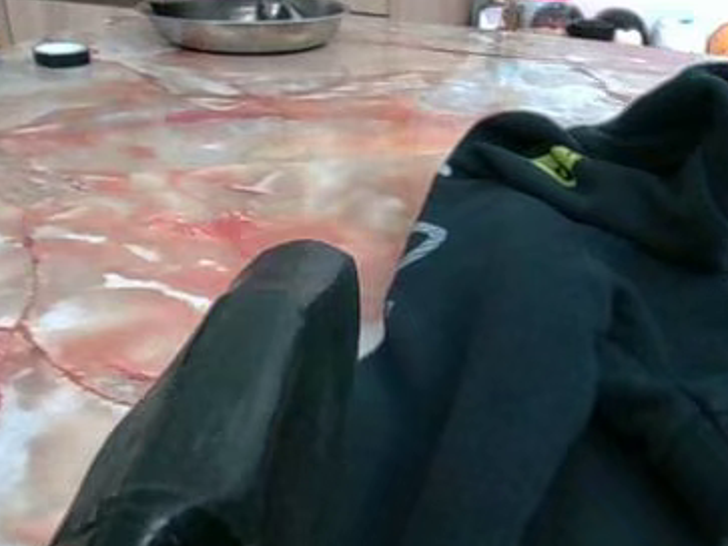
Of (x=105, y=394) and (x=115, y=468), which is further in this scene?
(x=105, y=394)

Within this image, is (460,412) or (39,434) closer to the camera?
(460,412)

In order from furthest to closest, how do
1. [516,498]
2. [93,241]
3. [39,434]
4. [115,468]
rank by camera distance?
[93,241]
[39,434]
[516,498]
[115,468]

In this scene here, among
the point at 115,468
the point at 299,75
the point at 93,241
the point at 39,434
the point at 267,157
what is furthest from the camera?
the point at 299,75

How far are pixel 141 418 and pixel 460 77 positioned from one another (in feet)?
2.275

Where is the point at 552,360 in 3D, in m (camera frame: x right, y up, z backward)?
(0.051, -0.023, -0.217)

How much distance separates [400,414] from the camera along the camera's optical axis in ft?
0.798

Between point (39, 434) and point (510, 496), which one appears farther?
point (39, 434)

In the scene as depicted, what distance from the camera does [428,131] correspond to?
0.573m

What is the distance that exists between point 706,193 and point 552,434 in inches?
4.50

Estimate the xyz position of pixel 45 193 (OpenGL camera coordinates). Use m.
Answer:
(-0.167, 0.042, -0.449)

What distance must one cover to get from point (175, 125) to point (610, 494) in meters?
0.439

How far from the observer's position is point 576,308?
0.234m

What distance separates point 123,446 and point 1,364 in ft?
0.876

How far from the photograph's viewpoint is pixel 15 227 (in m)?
0.409

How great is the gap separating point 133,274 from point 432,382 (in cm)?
17.4

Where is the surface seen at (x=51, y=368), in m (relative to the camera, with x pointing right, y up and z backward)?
(-0.111, -0.034, -0.302)

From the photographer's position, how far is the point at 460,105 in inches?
25.16

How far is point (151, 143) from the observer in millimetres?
531

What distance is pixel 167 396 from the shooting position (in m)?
0.066

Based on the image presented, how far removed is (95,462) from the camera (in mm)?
65

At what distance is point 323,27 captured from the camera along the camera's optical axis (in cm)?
79.4

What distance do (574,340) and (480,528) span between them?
0.066m
